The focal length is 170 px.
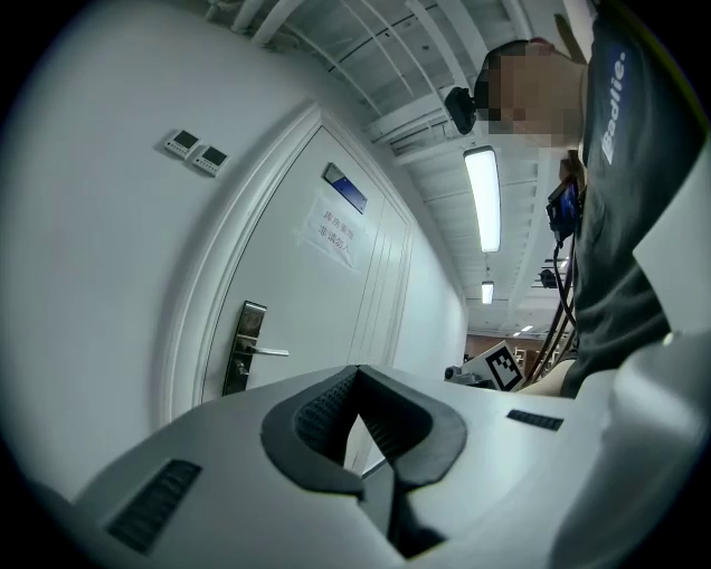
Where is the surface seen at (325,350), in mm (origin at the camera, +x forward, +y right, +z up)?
(688, -127, -283)

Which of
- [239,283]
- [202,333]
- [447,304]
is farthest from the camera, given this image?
[447,304]

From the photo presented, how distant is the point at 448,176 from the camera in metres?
1.225

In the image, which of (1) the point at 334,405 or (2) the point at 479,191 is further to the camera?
(2) the point at 479,191

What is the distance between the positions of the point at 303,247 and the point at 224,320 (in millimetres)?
363

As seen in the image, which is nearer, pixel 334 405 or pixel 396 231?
pixel 334 405

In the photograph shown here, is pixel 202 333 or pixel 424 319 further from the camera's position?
pixel 424 319

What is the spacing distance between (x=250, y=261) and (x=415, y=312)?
128.3 centimetres

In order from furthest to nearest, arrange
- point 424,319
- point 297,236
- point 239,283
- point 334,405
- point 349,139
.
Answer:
point 424,319 → point 349,139 → point 297,236 → point 239,283 → point 334,405

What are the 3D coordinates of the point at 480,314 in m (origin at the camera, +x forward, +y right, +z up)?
(3.866, 3.320, -0.810)

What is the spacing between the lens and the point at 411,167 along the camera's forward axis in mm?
1267

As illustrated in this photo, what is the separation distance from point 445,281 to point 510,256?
1087mm

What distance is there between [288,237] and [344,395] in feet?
1.895

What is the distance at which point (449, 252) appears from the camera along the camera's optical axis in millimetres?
2318

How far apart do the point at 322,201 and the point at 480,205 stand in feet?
3.957

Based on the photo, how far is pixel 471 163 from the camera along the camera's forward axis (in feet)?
2.621

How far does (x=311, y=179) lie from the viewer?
621mm

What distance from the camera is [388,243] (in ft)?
3.443

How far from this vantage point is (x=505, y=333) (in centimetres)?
420.6

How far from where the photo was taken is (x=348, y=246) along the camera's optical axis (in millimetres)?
785

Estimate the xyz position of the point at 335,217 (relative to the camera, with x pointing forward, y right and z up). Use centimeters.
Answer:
(72.5, -8.8, 30.2)

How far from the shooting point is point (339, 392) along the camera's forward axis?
85 mm

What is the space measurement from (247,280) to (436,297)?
190.5 cm
